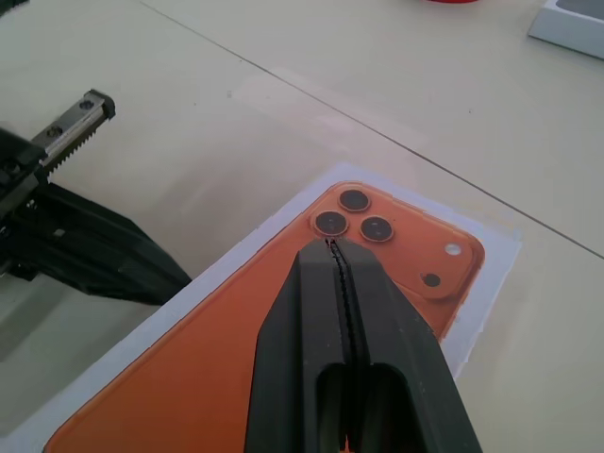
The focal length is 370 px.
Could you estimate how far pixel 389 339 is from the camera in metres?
0.06

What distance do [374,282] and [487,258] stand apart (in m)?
0.12

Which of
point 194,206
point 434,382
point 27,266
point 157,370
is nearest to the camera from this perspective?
point 434,382

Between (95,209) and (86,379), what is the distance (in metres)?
0.07

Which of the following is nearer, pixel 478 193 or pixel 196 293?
pixel 196 293

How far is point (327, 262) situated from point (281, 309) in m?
0.01

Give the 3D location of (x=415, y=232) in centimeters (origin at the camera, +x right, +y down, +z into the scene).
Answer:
(4.8, 0.3, 15.0)

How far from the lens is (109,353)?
11.7 centimetres

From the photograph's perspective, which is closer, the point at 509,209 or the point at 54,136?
the point at 54,136

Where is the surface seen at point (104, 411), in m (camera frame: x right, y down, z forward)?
(-0.053, 0.051, 0.101)

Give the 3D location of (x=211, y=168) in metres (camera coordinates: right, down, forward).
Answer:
(-0.057, -0.039, 0.250)

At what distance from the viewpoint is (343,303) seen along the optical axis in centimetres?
7.0

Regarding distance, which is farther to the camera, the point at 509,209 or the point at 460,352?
the point at 509,209

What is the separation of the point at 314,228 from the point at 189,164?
5.17 inches

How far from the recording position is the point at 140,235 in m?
0.15

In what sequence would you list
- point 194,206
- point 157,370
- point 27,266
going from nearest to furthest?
point 157,370 → point 27,266 → point 194,206

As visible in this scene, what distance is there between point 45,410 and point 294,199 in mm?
124

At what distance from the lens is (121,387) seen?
10.6 centimetres

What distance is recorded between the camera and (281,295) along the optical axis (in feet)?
0.24

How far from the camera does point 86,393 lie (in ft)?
0.35

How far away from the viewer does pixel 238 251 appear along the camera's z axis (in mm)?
155

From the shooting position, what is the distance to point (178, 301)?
5.10 inches

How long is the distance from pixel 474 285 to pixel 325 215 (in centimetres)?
6.9
